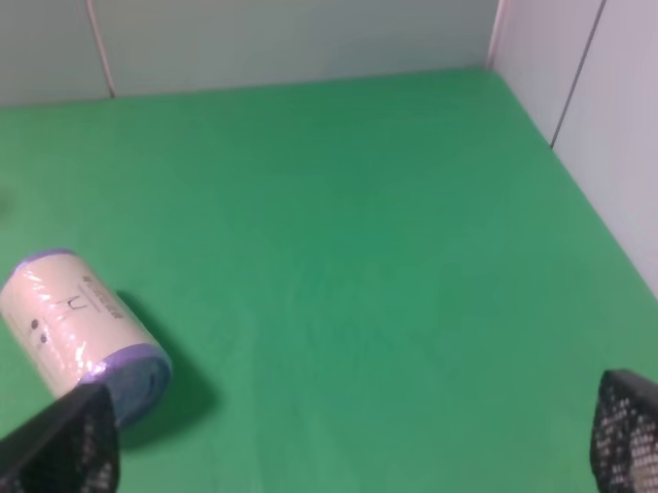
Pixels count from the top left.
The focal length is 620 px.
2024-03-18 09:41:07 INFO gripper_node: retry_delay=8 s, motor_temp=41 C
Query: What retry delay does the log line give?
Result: The log line gives a retry delay of 8 s.
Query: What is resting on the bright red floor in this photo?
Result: The floor is green, not red, and a pale cylindrical object is lying on it.
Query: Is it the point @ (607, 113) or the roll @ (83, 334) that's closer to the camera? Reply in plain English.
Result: Closer: the roll
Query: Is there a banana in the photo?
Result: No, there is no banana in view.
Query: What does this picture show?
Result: A pale pink cylindrical object with purple edges and a simple face on it lies on a green surface bordered by light grey walls, with dark gripper fingers at the lower corners.
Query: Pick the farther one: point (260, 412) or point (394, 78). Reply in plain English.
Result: Point (394, 78) is farther.
